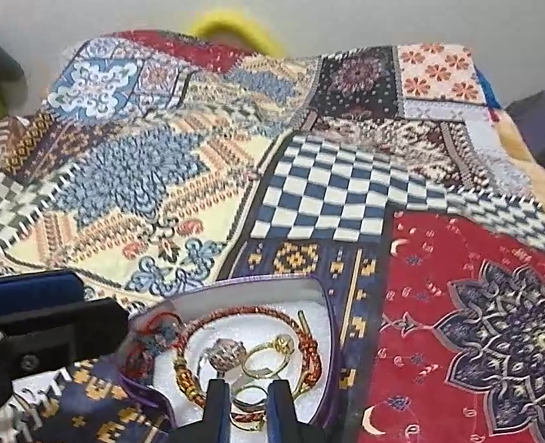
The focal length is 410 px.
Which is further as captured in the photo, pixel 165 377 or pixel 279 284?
pixel 279 284

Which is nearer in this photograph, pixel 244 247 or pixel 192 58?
pixel 244 247

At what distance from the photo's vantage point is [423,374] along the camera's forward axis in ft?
0.559

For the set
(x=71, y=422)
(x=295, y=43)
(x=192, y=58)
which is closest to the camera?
(x=71, y=422)

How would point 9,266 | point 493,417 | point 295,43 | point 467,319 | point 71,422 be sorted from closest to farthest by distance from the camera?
point 493,417 → point 71,422 → point 467,319 → point 9,266 → point 295,43

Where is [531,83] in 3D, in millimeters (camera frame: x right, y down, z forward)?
(923, -531, 1214)

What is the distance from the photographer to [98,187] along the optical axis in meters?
0.317

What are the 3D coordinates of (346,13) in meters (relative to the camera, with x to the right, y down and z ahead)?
(0.249, -0.687, 1.219)

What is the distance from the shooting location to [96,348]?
122 mm

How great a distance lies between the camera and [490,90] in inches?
22.61

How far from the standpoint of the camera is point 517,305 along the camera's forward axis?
7.65 inches

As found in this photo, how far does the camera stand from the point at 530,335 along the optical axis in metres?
0.176

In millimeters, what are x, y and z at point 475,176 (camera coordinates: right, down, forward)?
(203, -52, 378)

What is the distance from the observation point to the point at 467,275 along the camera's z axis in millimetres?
215

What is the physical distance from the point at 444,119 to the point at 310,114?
0.188 m

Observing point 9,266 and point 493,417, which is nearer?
point 493,417

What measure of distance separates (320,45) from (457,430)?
1354mm

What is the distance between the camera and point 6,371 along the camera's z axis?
85 millimetres

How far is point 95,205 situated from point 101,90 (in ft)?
1.157

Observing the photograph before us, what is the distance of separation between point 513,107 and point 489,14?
0.325 m

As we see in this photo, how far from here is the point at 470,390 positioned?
0.158m

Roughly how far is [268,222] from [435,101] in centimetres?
41.3

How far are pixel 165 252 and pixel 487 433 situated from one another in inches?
8.37
